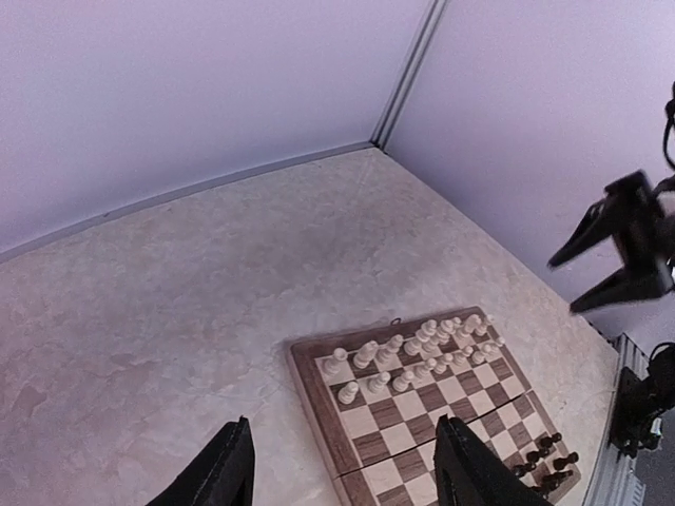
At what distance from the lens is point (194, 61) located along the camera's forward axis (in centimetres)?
42.6

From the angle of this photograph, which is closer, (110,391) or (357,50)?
(110,391)

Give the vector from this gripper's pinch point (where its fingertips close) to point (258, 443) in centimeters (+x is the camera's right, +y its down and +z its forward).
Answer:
(-7.6, 12.6, 21.8)

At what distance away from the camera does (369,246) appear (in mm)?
568

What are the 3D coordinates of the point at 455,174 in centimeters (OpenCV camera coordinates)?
(26.4, -18.0, 80.7)

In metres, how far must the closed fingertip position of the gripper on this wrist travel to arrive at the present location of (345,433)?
0.255

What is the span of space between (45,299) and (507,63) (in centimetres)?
85.1

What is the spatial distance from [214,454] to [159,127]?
0.494m

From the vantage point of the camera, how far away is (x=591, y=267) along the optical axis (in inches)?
25.96

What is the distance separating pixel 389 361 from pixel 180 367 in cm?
22.2

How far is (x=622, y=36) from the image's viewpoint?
452 millimetres

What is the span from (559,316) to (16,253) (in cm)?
86.8

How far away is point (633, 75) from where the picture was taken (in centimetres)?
46.9

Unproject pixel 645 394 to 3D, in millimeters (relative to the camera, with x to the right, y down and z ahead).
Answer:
(513, 235, 442)

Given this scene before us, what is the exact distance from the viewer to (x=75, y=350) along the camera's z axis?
0.305 metres

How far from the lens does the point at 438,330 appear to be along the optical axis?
0.405m

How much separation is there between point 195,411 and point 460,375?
29.5cm

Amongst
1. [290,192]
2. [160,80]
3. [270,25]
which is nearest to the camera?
[160,80]

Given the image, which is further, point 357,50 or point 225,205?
point 357,50

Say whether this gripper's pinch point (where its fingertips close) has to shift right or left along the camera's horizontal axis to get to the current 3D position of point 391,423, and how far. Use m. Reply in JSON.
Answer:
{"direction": "right", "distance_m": 0.051}

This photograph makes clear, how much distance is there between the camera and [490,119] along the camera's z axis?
2.304 ft

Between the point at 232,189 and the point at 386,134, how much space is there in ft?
1.525

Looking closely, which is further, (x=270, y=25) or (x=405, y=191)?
(x=405, y=191)

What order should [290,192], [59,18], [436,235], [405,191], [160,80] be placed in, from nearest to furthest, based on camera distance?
[59,18] → [160,80] → [290,192] → [436,235] → [405,191]

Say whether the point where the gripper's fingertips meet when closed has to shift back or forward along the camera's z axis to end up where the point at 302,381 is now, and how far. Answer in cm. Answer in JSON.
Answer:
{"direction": "forward", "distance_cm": 25.6}

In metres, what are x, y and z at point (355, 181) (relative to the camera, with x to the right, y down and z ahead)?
(0.032, -0.135, 0.690)

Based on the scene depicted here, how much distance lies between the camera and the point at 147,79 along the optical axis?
39.2 cm
